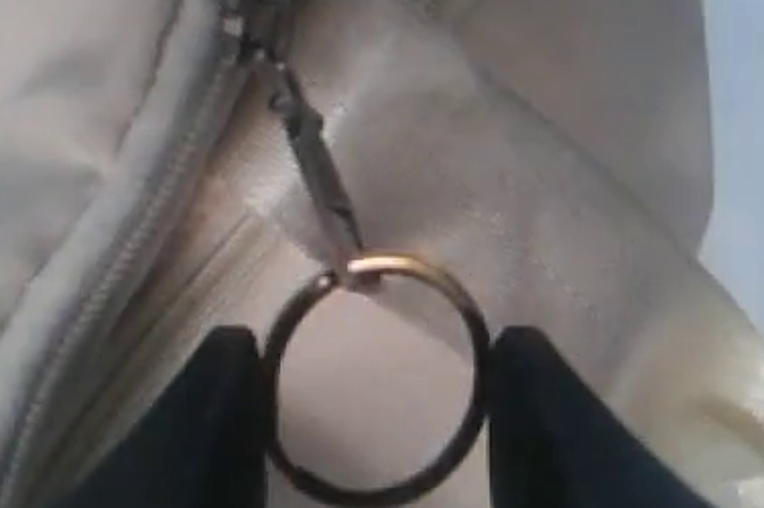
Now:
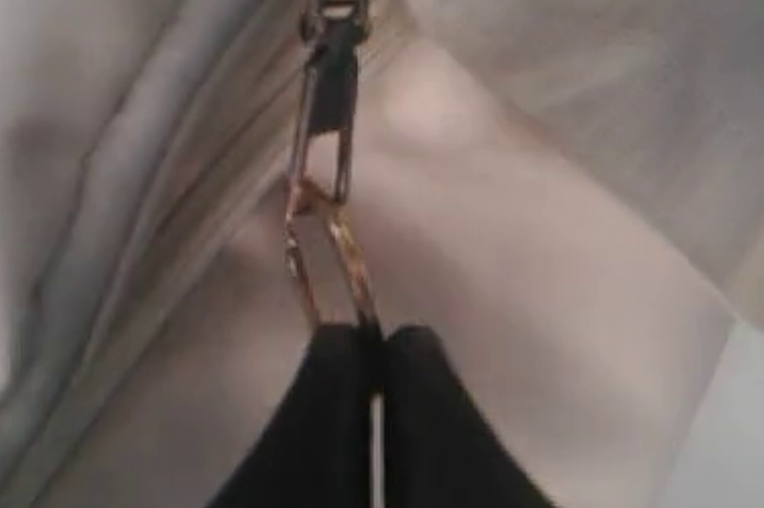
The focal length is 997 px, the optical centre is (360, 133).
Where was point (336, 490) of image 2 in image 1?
on the gripper
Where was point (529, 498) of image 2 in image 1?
on the gripper
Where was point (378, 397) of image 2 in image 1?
on the gripper
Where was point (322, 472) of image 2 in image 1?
on the gripper
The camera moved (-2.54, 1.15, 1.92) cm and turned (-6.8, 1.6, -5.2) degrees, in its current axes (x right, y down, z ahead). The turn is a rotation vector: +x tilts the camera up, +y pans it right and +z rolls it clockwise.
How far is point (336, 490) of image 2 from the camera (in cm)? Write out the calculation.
Same point in image 1: it moves with the camera, so can't triangulate
Estimated depth ≈ 8.1 cm
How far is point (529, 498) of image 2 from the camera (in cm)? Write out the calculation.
Same point in image 1: it moves with the camera, so can't triangulate
Estimated depth ≈ 8.0 cm
